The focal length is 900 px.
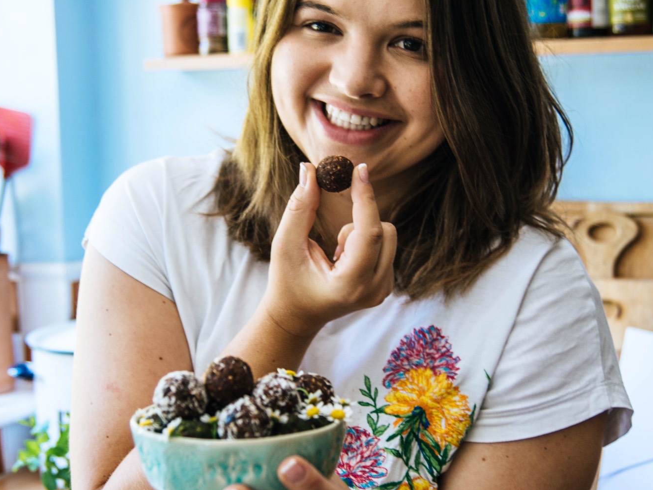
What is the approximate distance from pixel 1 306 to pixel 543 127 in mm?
1360

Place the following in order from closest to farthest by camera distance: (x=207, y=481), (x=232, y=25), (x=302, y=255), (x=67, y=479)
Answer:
(x=207, y=481)
(x=302, y=255)
(x=67, y=479)
(x=232, y=25)

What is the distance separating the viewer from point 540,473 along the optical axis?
792mm

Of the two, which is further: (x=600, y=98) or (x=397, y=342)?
(x=600, y=98)

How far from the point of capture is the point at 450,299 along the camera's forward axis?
0.87m

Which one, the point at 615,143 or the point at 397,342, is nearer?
the point at 397,342

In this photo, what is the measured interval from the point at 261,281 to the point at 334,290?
23 centimetres

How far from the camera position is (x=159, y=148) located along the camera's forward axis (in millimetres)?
2039

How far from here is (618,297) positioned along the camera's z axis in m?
1.54

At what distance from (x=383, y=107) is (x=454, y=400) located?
0.90 feet

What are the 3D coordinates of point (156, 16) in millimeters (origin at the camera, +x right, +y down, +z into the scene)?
(-377, -505, 2011)

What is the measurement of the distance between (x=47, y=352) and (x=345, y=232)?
3.62 ft

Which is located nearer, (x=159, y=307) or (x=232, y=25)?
(x=159, y=307)

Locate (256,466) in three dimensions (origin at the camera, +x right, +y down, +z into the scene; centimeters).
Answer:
(-4, 12, 48)

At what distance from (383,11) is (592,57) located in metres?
0.91

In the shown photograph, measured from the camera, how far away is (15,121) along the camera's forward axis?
6.60ft

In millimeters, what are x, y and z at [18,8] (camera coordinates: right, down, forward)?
(-678, -520, 1992)

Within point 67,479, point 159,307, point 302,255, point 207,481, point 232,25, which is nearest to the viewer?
point 207,481

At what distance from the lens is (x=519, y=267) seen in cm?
88

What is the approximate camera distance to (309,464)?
484 millimetres

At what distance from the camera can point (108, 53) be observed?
81.3 inches

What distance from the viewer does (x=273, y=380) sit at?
0.52 metres

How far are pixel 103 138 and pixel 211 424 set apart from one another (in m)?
1.68
